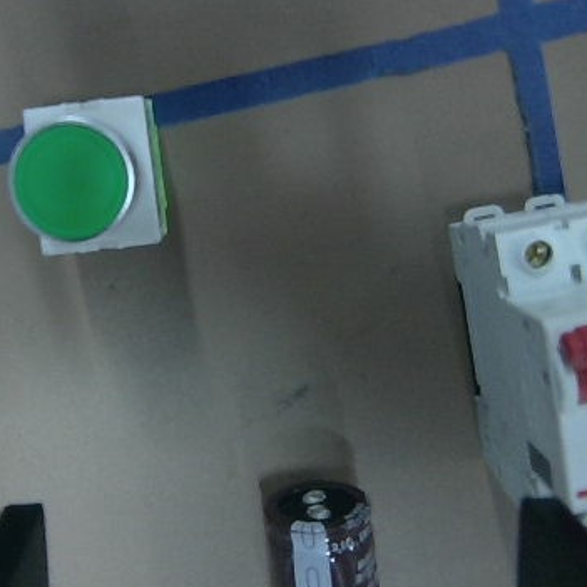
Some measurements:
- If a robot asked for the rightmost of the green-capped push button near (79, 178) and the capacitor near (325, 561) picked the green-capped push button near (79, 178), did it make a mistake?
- Yes.
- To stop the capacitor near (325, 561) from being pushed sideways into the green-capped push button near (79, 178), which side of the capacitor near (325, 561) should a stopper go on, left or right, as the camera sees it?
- Left.
